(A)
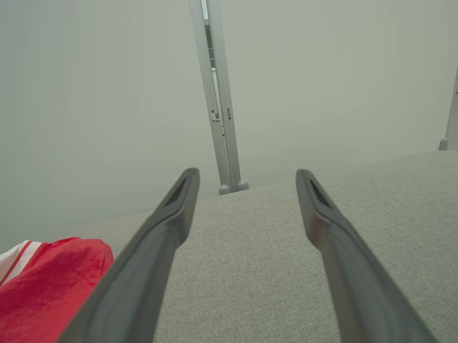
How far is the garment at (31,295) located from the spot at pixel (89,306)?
27 cm

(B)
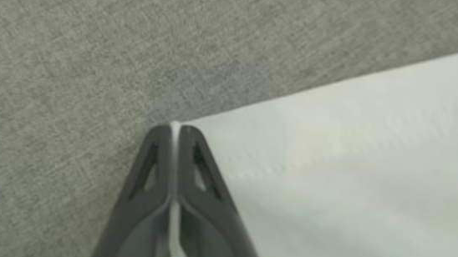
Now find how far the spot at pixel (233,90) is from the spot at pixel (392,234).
5 cm

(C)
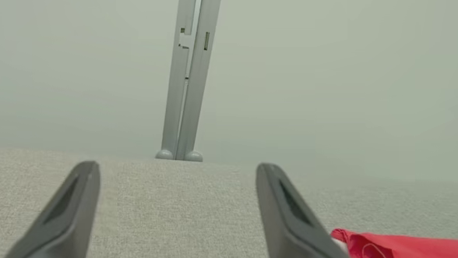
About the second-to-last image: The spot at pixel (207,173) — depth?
9 cm

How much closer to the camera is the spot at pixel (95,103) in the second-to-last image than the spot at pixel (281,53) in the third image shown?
72 cm

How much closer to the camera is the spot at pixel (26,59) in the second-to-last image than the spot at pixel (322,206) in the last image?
35 cm

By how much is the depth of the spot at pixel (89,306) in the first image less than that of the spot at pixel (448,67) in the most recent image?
88 cm

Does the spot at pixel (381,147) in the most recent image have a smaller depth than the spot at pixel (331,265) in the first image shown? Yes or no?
No

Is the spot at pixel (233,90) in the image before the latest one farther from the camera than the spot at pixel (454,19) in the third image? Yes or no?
No

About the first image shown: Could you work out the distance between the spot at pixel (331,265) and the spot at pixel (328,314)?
21 cm

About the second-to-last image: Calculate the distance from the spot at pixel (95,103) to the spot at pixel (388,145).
7 cm

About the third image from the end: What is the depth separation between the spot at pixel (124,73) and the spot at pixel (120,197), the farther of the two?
13 cm

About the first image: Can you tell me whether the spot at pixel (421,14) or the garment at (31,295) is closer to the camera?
The garment at (31,295)

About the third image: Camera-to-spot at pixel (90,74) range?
73 cm

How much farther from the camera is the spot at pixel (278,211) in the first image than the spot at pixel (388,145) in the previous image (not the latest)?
29 cm

